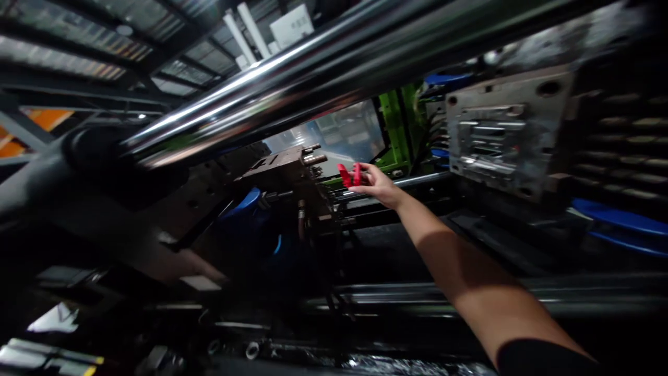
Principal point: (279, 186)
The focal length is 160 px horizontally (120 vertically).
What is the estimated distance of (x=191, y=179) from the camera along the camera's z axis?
320 mm

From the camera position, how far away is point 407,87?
81.2cm

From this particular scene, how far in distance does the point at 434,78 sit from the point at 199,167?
79.4 centimetres

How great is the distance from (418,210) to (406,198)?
3.4cm

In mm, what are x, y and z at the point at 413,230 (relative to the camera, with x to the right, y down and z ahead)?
(264, 115, 325)

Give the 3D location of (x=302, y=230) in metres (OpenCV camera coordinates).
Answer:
(0.052, 0.133, 0.377)

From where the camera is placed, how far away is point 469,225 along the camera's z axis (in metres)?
0.783

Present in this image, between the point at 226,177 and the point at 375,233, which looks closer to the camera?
the point at 226,177

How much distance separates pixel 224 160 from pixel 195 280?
369mm

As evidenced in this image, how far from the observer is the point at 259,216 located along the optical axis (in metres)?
0.387

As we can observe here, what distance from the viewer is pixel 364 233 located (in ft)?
3.331

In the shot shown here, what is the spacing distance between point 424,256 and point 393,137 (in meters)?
0.973

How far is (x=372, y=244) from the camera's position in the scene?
93.6 centimetres

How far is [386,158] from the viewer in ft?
3.540

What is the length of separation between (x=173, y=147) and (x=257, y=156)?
1.533 feet

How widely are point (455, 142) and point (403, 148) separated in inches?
21.42

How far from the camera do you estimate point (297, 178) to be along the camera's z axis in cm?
42.0

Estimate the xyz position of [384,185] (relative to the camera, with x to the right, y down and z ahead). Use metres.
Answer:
(0.227, -0.004, 0.357)

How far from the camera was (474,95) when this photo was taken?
1.296 feet
